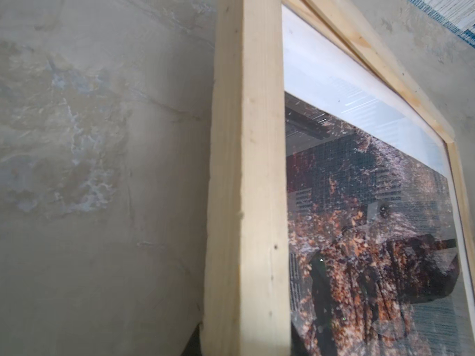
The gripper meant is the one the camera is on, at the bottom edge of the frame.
[request] Check whether the end effector's approach axis comes within 1 inch of the wood strip located at <248, 214>.
a) No
b) Yes
[reply] a
